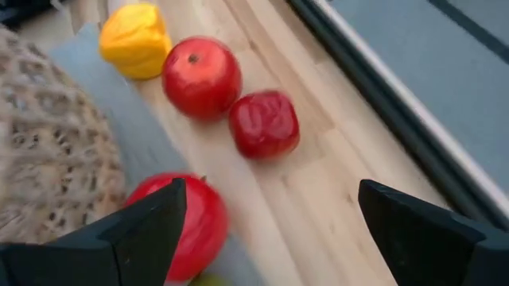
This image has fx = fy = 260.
In this image, how far are the gripper's fingertips from the lemon? In millimetres, please. A rough figure will do.
=> 255 mm.
By how much, and which way, is the red apple off to the side of the gripper? In millimetres, please. A rough figure will do.
=> Left: 56 mm.
I need to know whether the red pepper is less than 70 mm from the hand's fingertips. True or false?
=> False.
